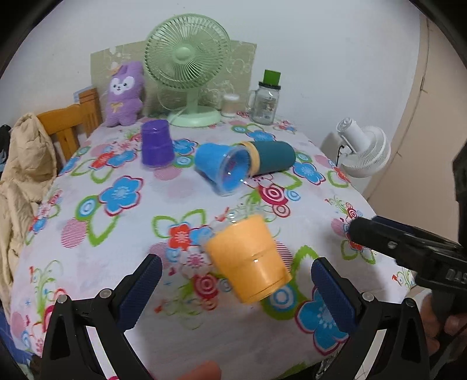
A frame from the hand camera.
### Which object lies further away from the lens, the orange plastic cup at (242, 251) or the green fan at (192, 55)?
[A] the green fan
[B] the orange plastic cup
[A]

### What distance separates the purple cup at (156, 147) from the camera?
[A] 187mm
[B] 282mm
[B]

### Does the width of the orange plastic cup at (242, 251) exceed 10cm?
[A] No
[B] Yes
[A]

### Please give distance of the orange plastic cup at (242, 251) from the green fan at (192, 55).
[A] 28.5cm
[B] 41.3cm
[B]

